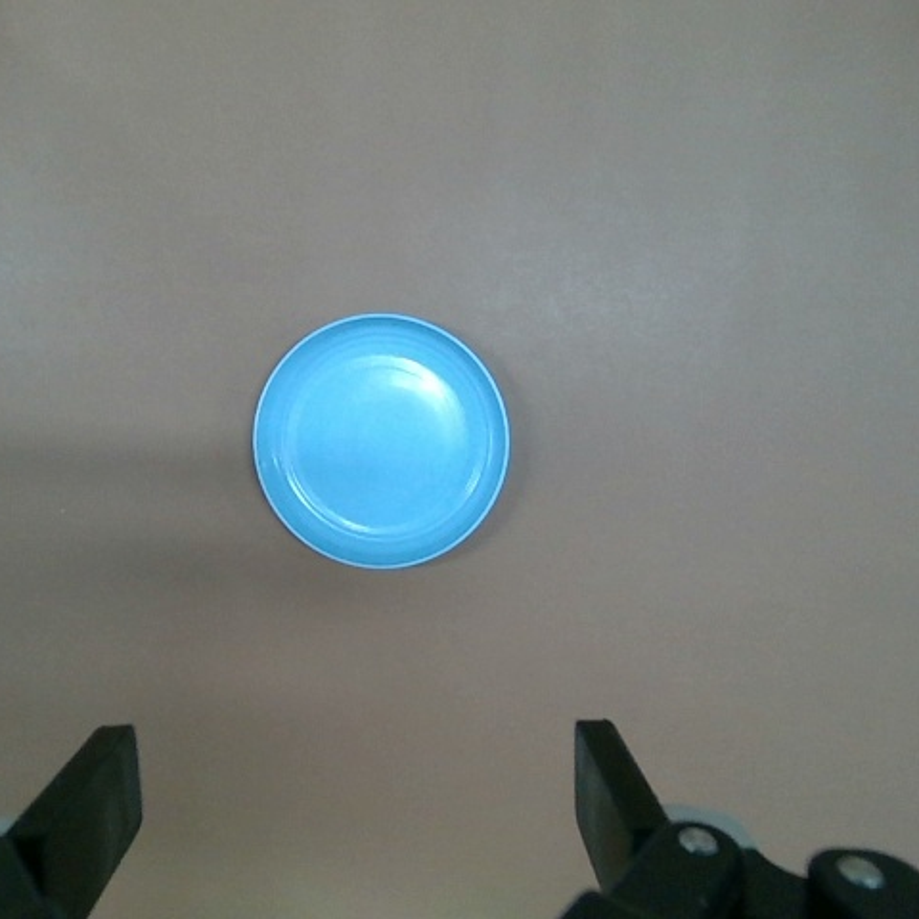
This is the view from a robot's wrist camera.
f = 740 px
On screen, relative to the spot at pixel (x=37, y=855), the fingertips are higher.
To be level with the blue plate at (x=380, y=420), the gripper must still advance 43.2 centimetres.
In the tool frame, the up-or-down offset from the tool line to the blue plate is 4.4 centimetres up.
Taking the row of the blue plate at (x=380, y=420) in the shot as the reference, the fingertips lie below it.
